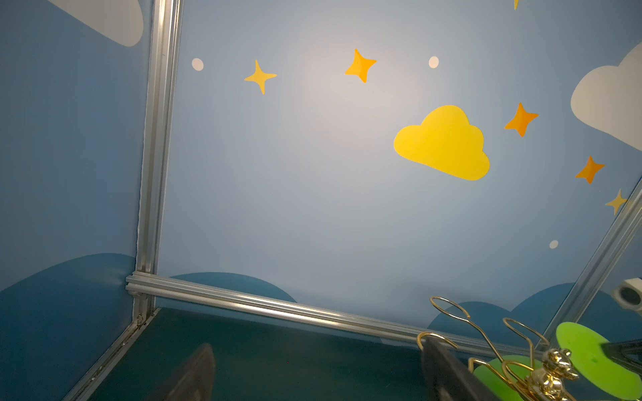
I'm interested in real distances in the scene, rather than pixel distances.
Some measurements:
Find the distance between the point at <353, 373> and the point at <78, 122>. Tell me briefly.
roughly 66 centimetres
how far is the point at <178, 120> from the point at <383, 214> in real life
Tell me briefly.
48 centimetres or so.
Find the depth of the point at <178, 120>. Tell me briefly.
Depth: 44 centimetres.
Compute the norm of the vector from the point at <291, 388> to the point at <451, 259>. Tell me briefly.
~49 centimetres
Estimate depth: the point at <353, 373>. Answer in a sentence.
The depth is 53 centimetres.
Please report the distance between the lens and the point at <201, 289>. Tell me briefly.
Depth: 52 centimetres.
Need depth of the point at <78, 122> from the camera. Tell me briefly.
Looks like 31 centimetres.
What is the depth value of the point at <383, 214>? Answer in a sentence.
The camera is 55 centimetres from the point at <383, 214>.
